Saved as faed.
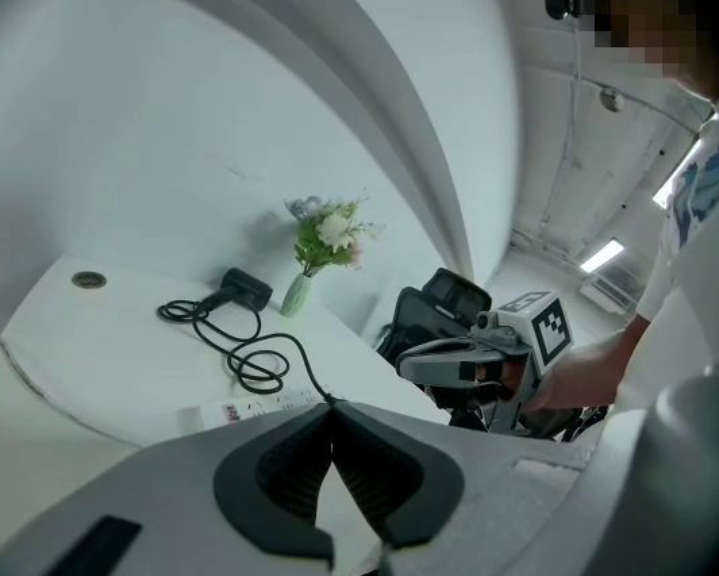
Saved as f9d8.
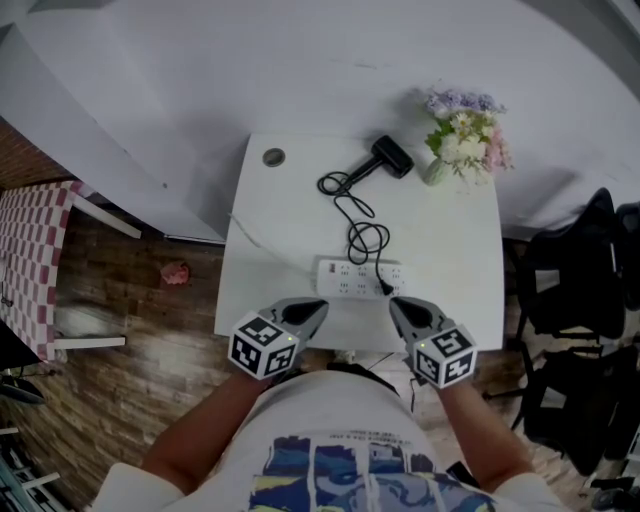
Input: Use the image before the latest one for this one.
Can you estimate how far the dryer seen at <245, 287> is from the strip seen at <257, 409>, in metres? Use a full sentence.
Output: Measured point to point, the strip seen at <257, 409> and the dryer seen at <245, 287> are 0.326 m apart.
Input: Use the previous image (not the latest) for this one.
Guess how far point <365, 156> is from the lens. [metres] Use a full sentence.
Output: Along the camera's viewing axis, point <365, 156> is 0.652 m out.
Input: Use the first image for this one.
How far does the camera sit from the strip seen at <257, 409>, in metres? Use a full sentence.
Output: From the look of it, the strip seen at <257, 409> is 0.198 m from the camera.
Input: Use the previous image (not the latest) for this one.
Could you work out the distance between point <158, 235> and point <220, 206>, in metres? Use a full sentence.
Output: Point <158, 235> and point <220, 206> are 0.161 m apart.
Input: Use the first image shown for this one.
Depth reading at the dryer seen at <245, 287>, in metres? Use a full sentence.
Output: The distance from the camera to the dryer seen at <245, 287> comes out to 0.444 m.
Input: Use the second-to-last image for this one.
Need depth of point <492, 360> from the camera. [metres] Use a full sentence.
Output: Point <492, 360> lies at roughly 0.179 m from the camera.
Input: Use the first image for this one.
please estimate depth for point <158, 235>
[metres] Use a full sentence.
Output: Looking through the camera, point <158, 235> is about 0.321 m away.
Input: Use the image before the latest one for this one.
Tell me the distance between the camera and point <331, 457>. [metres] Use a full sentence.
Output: The distance from the camera to point <331, 457> comes out to 0.094 m.
